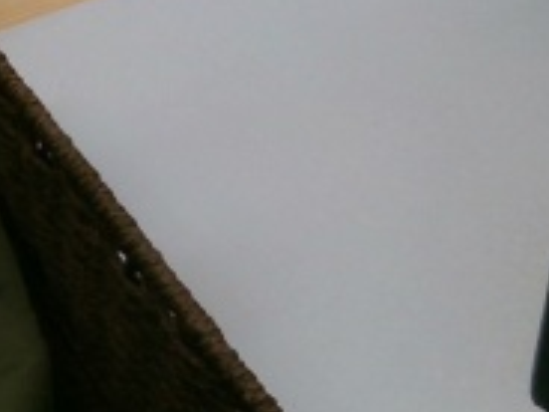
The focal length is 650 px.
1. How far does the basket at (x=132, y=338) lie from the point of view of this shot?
In this image, the depth of the basket at (x=132, y=338) is roughly 17.9 centimetres.
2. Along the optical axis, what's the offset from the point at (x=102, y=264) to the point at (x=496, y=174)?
How much farther the point at (x=496, y=174) is than the point at (x=102, y=264) from the camera: 19.6 centimetres.
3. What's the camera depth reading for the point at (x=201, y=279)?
The distance from the camera to the point at (x=201, y=279) is 29.1 centimetres.
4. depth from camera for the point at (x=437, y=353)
The camera depth at the point at (x=437, y=353) is 29.0 centimetres.
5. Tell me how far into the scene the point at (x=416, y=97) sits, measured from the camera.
From the viewpoint of this photo, the point at (x=416, y=97) is 40.5 centimetres away.
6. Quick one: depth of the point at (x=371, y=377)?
Looking through the camera, the point at (x=371, y=377) is about 27.6 centimetres away.
